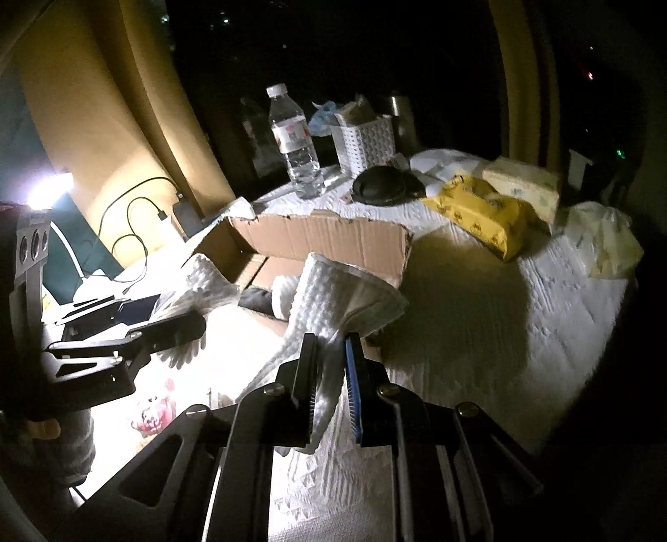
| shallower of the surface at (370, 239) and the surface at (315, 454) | The surface at (315, 454). |
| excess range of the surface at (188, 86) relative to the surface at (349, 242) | 5 cm. |
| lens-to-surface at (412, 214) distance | 37 cm. |
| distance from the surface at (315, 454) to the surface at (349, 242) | 22 cm. |
